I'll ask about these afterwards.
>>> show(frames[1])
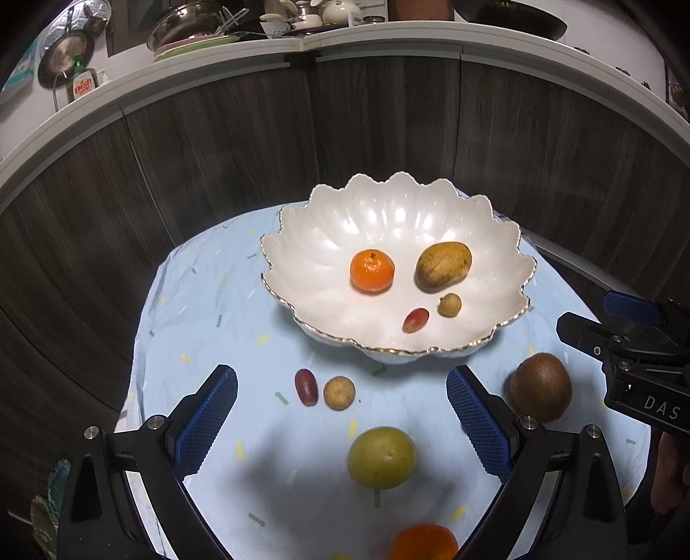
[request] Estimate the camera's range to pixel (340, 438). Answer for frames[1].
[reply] About 7.4 in from the camera.
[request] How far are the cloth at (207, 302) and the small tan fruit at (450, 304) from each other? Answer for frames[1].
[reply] Around 10.8 in, point to point.
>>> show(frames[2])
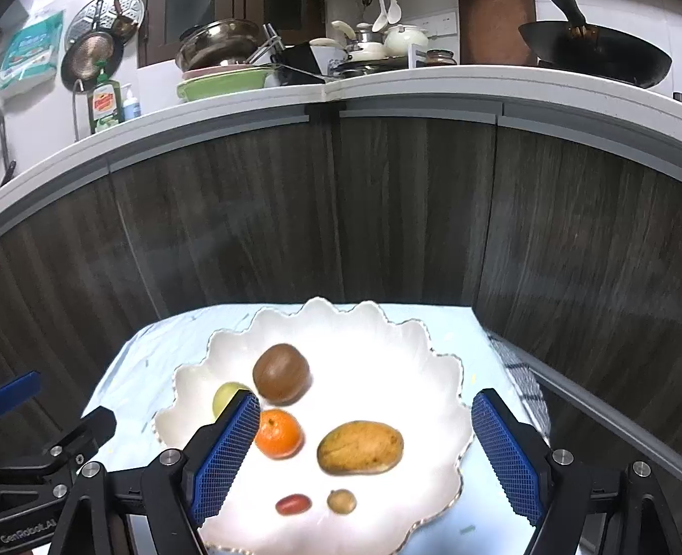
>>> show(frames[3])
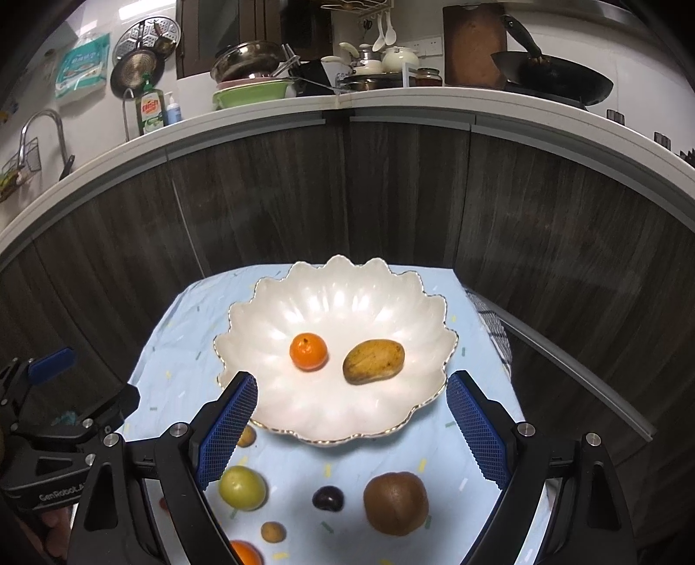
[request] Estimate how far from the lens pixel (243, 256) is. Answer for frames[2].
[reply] The camera is 24.2 in from pixel (243, 256).
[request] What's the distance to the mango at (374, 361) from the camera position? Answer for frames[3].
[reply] Somewhere near 11.6 in.
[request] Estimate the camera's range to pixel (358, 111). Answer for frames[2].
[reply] The depth is 20.3 in.
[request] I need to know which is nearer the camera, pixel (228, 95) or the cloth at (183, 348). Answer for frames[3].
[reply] It looks like the cloth at (183, 348) is nearer.
